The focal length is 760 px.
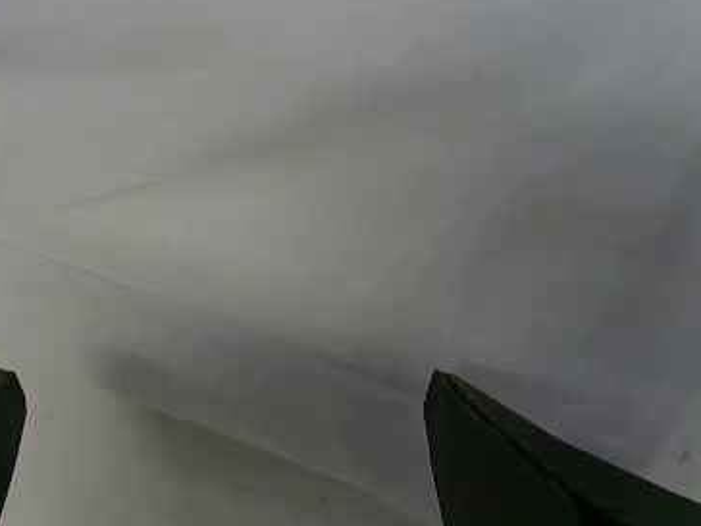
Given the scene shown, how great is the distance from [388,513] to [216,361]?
0.173ft

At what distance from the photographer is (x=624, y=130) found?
0.479 feet

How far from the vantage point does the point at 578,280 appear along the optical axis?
15.3cm

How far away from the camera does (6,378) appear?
0.134 m

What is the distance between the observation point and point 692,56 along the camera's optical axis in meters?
0.141

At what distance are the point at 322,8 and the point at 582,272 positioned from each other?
72 millimetres

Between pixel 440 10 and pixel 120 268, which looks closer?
pixel 440 10

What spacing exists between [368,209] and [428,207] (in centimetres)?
1.2

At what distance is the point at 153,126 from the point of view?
0.163 m

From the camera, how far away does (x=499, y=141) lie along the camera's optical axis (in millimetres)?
150

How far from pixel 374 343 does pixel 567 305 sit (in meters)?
0.040

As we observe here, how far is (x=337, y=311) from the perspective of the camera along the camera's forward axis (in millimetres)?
164

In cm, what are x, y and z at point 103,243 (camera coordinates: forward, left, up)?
(17.1, 5.8, 0.5)

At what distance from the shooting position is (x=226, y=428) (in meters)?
0.176

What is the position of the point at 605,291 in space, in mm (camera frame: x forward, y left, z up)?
(153, -49, -6)

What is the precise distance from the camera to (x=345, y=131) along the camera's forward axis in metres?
0.155

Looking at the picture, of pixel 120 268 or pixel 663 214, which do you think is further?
pixel 120 268

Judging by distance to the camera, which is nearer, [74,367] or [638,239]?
[638,239]

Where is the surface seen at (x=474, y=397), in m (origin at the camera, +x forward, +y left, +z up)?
(0.131, -0.021, -0.023)

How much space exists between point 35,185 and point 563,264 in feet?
0.387

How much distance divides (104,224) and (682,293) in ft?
0.398
